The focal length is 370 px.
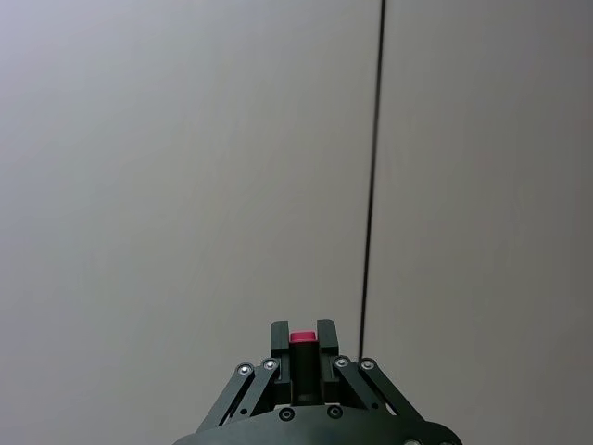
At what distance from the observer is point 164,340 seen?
1.039 ft

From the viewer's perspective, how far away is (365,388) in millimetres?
119

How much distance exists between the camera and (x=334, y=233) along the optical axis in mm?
289

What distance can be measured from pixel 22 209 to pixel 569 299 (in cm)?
44.9

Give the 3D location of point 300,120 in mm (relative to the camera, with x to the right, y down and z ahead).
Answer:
(6, -80, 288)

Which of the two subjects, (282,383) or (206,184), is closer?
(282,383)

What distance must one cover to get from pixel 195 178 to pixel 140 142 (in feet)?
0.178

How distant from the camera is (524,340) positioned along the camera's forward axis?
0.291 metres

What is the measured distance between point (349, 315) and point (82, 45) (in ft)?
0.995

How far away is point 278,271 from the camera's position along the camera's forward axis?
298 mm

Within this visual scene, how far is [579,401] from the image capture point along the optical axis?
0.298 m

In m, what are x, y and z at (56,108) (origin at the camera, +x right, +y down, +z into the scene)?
(-0.192, -0.093, 0.293)

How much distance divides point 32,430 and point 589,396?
1.616ft

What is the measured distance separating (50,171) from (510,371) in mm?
413

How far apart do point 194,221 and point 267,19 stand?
0.167m

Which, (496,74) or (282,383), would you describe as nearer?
(282,383)

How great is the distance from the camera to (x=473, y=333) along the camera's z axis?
0.294 m

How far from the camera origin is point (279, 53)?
28.1 cm

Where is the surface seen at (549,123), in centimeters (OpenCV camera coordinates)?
(20.4, -7.9, 28.8)

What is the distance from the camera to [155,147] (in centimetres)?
29.2
